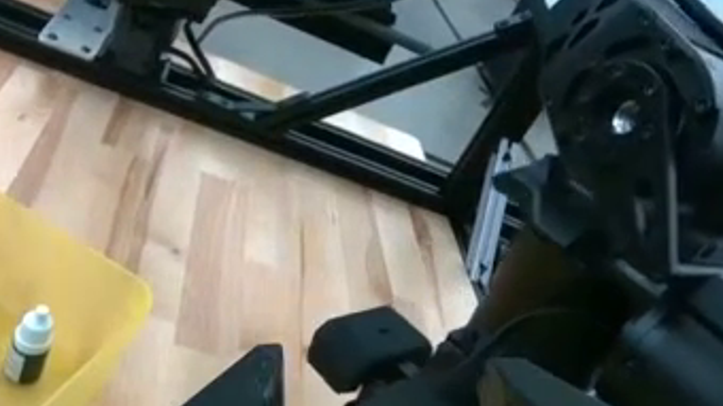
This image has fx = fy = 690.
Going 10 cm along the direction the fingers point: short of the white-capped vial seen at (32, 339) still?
Yep

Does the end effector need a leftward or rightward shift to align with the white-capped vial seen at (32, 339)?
left

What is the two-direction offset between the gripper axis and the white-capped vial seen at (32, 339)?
Left 16.0 cm, down 10.1 cm

